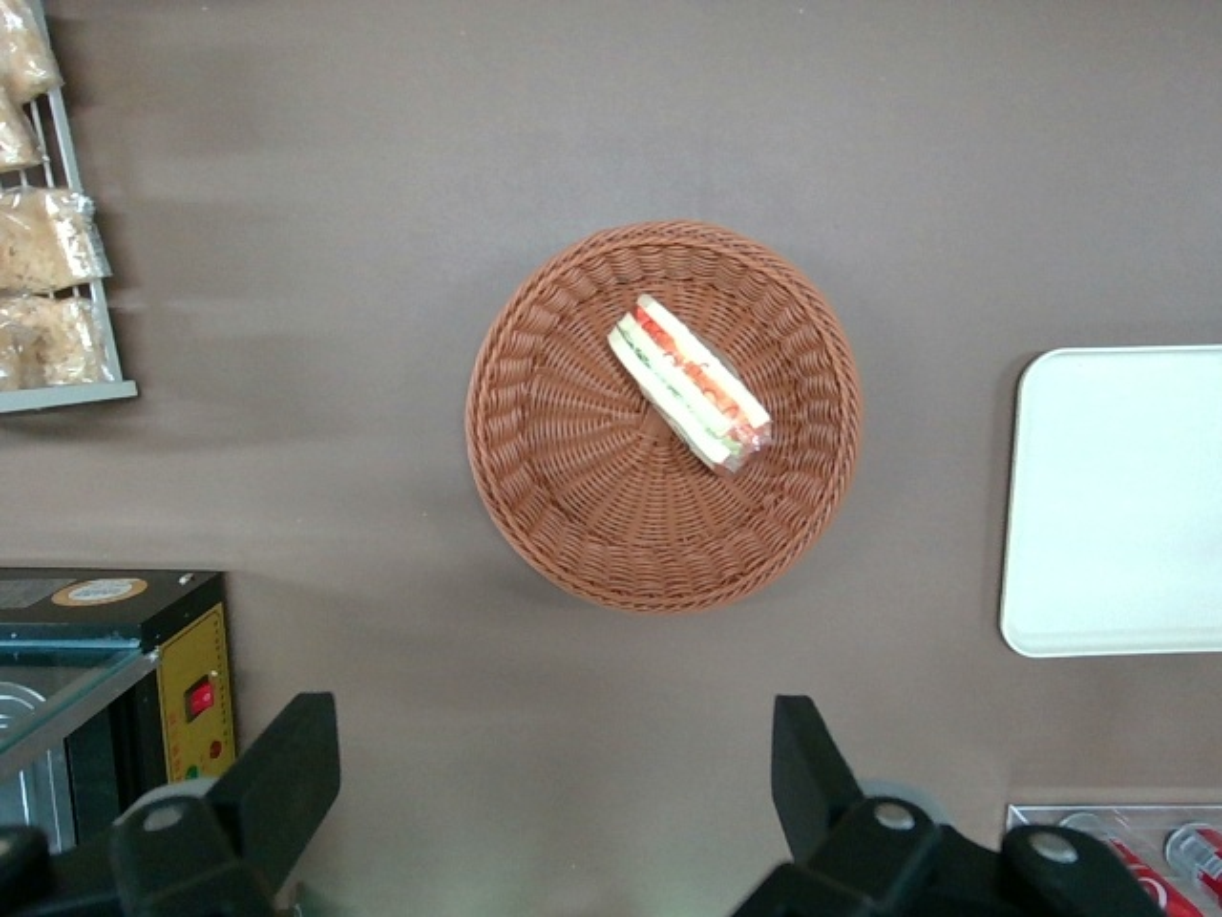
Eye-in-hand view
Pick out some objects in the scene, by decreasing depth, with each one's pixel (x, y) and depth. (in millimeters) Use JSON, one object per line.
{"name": "white tray", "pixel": [1114, 547], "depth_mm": 629}
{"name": "brown wicker basket", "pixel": [569, 461], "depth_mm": 597}
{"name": "gray metal rack", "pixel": [48, 115], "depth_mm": 550}
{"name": "packaged bread", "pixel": [63, 344], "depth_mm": 547}
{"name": "packaged bread", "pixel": [50, 241], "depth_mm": 539}
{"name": "packaged bread", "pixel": [14, 335], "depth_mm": 536}
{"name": "wrapped sandwich", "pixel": [673, 367], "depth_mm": 514}

